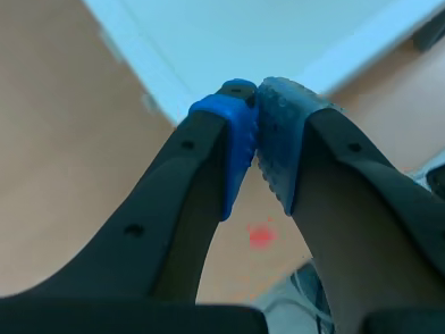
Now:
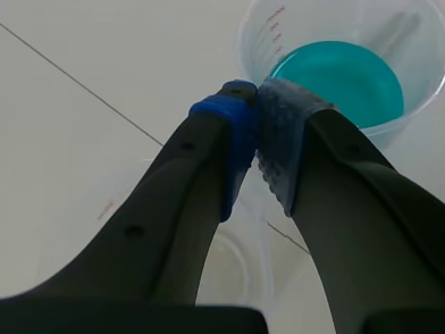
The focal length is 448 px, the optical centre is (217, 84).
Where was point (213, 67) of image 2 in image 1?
out of view
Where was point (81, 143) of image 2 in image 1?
out of view
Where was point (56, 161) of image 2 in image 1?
out of view
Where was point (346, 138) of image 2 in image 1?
on the gripper
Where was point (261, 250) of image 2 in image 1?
out of view
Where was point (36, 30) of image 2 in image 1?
out of view
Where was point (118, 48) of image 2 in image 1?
out of view
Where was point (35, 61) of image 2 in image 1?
out of view
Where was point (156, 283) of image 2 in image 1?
on the gripper
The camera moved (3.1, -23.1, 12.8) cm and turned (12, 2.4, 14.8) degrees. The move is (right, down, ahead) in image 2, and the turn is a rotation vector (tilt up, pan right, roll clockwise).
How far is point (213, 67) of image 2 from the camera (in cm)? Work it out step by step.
In image 1: out of view, so can't triangulate
Depth by eye ~ 31.1 cm
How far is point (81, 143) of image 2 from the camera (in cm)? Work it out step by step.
In image 1: out of view, so can't triangulate
Depth by eye ~ 30.4 cm
